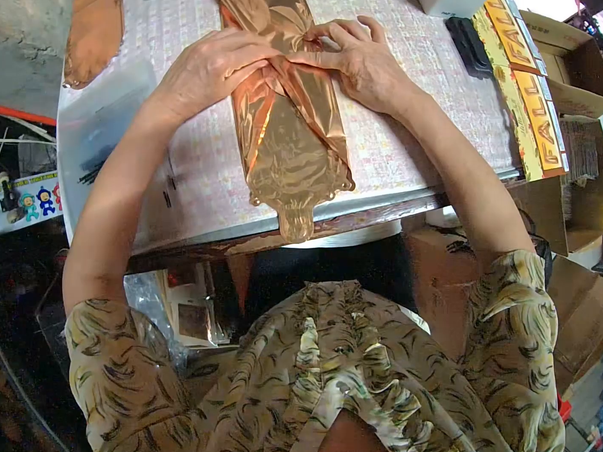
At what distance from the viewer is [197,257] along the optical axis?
1.051 ft

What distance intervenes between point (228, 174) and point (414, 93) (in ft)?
0.798

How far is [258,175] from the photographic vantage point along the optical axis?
1.011 feet

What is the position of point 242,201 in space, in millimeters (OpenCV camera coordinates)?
(-71, -30, 314)

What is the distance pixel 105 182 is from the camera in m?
0.212

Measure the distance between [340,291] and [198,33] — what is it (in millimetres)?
462

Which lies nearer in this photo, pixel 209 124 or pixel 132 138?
pixel 132 138

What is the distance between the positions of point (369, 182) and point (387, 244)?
2.180 ft

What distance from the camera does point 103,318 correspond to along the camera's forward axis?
0.178 metres

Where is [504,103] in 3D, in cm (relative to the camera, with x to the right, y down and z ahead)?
(32.4, -18.4, 28.6)

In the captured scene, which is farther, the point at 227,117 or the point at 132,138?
the point at 227,117

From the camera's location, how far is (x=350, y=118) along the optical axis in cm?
30.5

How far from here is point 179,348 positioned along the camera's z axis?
780mm

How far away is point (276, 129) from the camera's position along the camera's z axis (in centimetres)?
30.4

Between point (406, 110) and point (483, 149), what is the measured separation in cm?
14.9

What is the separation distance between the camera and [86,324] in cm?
16.4

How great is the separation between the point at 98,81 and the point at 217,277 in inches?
24.42

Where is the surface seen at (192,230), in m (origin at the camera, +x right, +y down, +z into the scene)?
(-0.139, 0.006, 0.316)

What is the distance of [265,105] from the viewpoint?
0.301 metres

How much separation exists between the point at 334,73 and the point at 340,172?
133 millimetres
